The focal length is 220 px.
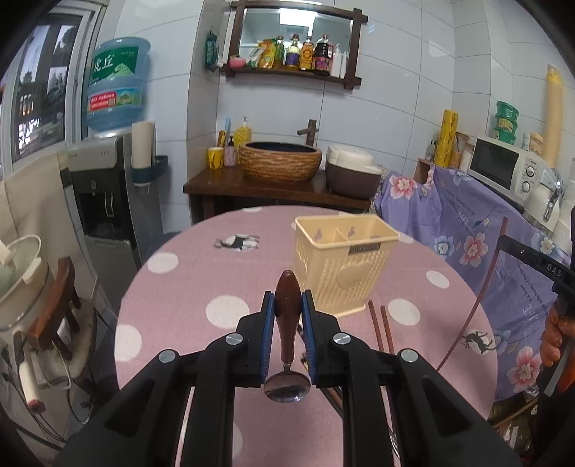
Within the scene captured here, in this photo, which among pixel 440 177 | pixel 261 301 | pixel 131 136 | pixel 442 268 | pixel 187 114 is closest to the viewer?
pixel 261 301

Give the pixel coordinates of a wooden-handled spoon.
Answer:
(288,298)

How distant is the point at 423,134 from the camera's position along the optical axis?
1111mm

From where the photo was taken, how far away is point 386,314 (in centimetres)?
35.1

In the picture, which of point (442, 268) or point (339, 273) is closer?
point (339, 273)

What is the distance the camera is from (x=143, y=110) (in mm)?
683

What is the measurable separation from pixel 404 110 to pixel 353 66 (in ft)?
1.35

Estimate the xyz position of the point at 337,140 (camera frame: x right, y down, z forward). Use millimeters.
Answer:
(288, -583, 1170)

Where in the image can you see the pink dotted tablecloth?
(201, 273)

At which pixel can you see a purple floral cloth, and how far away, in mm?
[467,234], 748 mm

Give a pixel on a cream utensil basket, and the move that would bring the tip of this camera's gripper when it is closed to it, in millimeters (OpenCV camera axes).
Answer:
[345,266], offset (74, -2, 146)

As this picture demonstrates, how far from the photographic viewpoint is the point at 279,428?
0.19m

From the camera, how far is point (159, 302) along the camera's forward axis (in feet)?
1.06

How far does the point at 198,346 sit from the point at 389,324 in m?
0.31

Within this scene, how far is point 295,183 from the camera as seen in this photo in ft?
3.01

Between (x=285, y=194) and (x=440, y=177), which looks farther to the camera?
(x=440, y=177)

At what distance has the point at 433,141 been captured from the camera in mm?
1096

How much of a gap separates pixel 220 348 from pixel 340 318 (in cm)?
30.9

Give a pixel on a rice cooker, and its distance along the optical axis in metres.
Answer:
(354, 174), 0.785 metres

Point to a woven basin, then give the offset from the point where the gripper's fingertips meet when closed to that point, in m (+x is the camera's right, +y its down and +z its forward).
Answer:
(280, 160), offset (-0.028, -0.348, 0.687)

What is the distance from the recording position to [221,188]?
0.84 m

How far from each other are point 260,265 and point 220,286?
9.8 cm

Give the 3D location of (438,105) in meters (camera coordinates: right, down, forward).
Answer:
(0.991, -0.891, 0.986)
